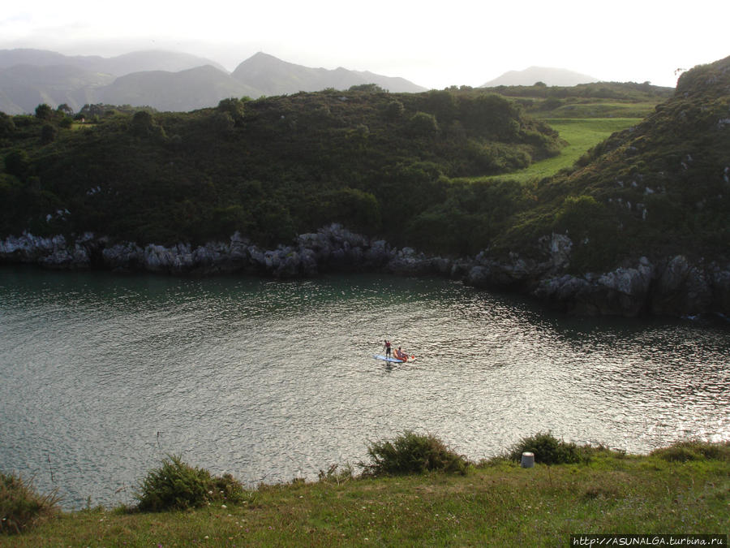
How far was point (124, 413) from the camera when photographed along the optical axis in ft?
110

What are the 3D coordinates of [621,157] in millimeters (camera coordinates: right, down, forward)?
(36749, -16604, 67500)

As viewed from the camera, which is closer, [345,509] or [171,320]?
[345,509]

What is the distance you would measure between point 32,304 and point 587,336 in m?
65.1

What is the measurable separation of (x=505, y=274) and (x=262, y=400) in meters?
39.8

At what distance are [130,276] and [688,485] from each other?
7578 centimetres

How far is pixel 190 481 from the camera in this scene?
20531 mm

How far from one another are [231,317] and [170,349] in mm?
10152

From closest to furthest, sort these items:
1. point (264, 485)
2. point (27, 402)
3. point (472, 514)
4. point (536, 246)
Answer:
point (472, 514) < point (264, 485) < point (27, 402) < point (536, 246)

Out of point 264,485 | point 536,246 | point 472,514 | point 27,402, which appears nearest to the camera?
point 472,514

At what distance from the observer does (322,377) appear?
39.1 meters

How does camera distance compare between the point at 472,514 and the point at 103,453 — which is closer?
the point at 472,514

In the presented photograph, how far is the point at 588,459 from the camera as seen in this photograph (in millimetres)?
24922

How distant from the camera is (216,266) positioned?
76625 mm

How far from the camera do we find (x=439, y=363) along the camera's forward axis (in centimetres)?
4172

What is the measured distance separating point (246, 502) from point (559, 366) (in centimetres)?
2945

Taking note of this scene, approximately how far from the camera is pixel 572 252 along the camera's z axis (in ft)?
192

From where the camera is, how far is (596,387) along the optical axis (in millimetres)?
36312

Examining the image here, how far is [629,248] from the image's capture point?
55.7m

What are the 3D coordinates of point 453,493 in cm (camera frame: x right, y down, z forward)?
(370, 913, 1966)

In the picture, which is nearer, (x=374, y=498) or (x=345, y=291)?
(x=374, y=498)

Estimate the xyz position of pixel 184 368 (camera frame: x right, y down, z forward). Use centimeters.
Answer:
(-1573, 820, 4109)

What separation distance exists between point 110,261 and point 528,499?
7978cm
